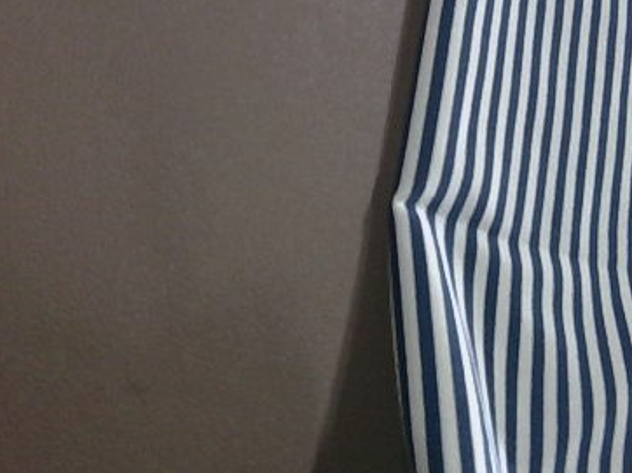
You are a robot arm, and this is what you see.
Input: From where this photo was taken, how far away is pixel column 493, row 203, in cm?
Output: Approximately 19.3 cm
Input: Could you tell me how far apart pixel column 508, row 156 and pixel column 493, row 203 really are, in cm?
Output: Approximately 1.3 cm
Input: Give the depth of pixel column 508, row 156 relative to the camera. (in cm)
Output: Approximately 19.7 cm
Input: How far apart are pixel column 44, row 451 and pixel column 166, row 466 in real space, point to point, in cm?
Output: Approximately 2.2 cm
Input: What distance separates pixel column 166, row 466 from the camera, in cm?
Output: Approximately 16.3 cm
